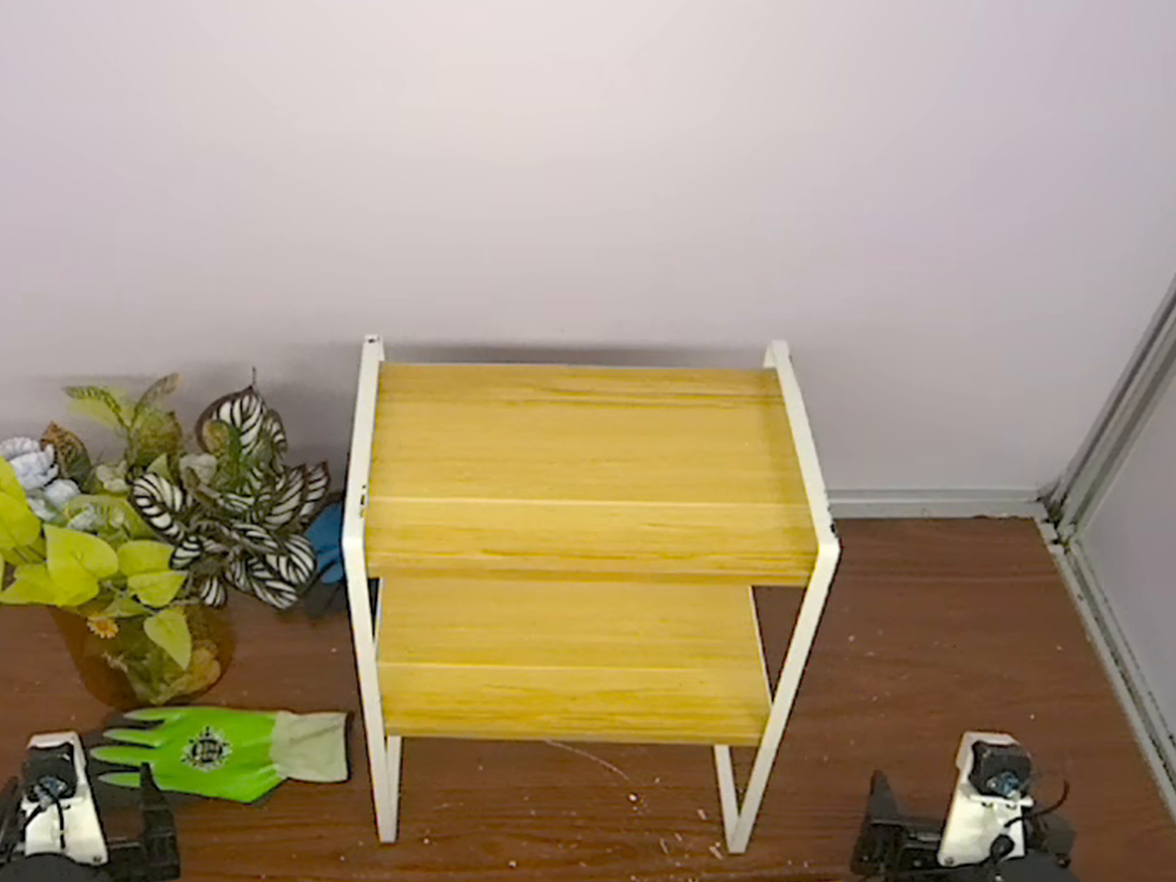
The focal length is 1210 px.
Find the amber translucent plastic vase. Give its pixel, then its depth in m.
(127, 653), 1.029 m
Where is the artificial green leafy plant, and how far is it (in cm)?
(134, 505), 84.5 cm
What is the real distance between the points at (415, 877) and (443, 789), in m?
0.09
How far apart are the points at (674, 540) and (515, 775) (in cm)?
34.9
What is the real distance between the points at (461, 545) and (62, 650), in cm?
46.0
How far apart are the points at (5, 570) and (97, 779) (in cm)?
20.2
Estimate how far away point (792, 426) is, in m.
0.79
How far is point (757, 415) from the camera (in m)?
0.86
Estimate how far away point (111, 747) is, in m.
1.04
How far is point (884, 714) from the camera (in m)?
1.08
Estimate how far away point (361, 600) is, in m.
0.76
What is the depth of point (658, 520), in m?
0.77
